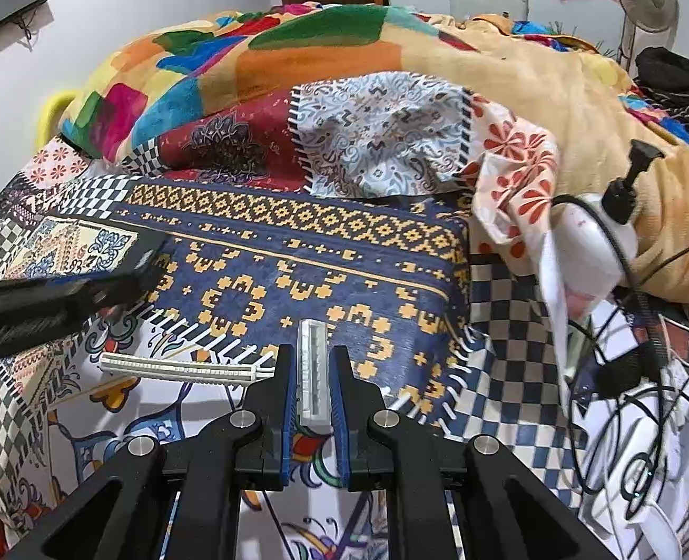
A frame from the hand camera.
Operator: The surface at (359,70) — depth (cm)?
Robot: 26.0
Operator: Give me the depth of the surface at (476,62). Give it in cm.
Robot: 24.4
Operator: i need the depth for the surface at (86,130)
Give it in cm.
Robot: 45.8
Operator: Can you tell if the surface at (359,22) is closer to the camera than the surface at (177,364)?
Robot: No.
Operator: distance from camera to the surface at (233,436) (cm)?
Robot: 6.9
